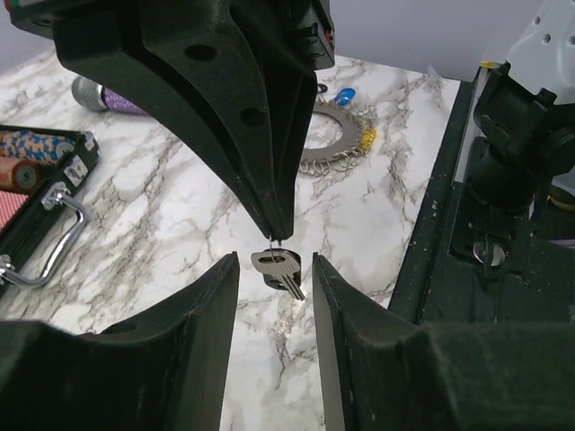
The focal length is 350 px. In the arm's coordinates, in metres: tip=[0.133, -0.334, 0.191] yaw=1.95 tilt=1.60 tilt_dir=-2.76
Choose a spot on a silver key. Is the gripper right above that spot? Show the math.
Silver key: at (276, 262)
Spot straight below the gripper: (274, 264)
Gap right in the picture ≈ -0.001 m
Gap up in the picture ≈ 0.017 m
Picture right, in the arm's axes = (cos(yaw), sin(yaw)) = (cos(1.95), sin(1.95)) = (-0.370, 0.929)
Picture up, in the arm's axes = (-sin(yaw), cos(yaw)) = (-0.929, -0.370)
Move = gap right × picture right + gap up × picture up = -0.001 × (-0.370, 0.929) + 0.017 × (-0.929, -0.370) = (-0.015, -0.007) m
New position = tip + move = (0.133, -0.334) + (-0.015, -0.007) = (0.118, -0.341) m
Distance to move = √((-0.015)² + (-0.007)²) = 0.017 m
Lined up (within 0.02 m)? 0.017 < 0.02, so yes
